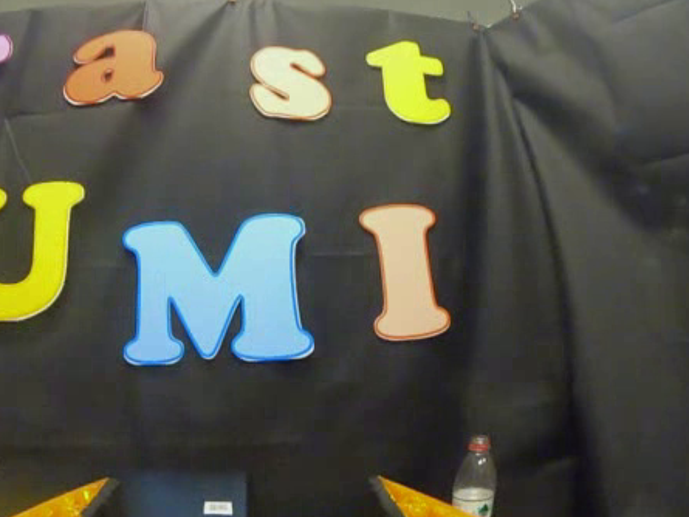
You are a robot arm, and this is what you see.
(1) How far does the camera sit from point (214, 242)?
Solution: 35.6 in
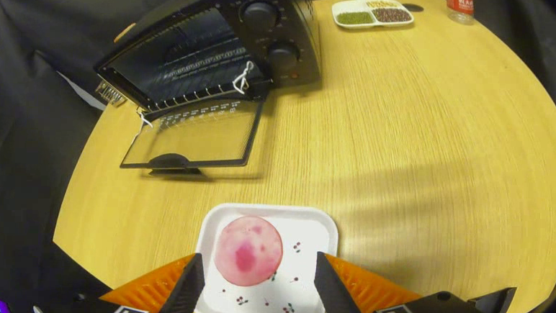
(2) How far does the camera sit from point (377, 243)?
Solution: 8.0 in
